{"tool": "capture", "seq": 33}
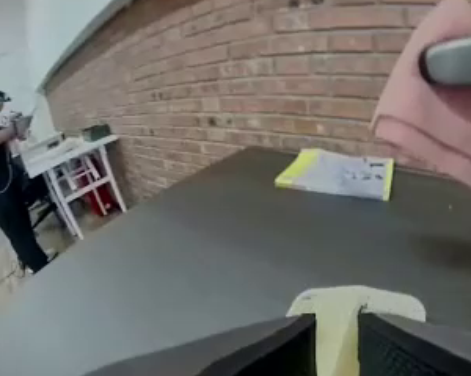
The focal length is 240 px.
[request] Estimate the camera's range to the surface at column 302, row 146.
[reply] 0.731 m.
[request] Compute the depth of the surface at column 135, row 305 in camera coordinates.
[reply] 0.347 m.
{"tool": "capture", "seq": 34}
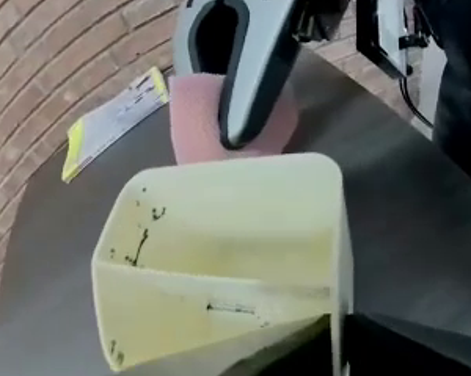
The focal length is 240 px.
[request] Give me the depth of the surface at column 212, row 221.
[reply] 0.157 m.
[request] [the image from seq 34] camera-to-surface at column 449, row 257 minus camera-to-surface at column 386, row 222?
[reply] -0.041 m.
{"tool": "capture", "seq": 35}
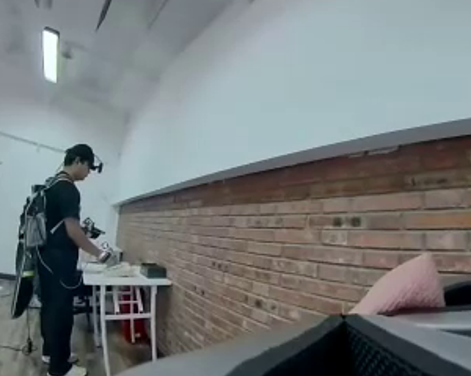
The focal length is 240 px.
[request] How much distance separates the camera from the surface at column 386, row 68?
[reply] 0.558 m.
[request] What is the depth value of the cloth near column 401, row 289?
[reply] 0.096 m.
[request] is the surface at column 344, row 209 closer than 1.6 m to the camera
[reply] Yes.
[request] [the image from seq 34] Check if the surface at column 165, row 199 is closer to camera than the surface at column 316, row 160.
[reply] No.
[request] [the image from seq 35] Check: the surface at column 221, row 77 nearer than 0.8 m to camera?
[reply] No.
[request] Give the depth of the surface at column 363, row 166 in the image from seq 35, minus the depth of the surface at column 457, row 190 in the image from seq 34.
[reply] 0.561 m.
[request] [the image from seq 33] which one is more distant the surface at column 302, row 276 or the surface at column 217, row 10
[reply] The surface at column 217, row 10.
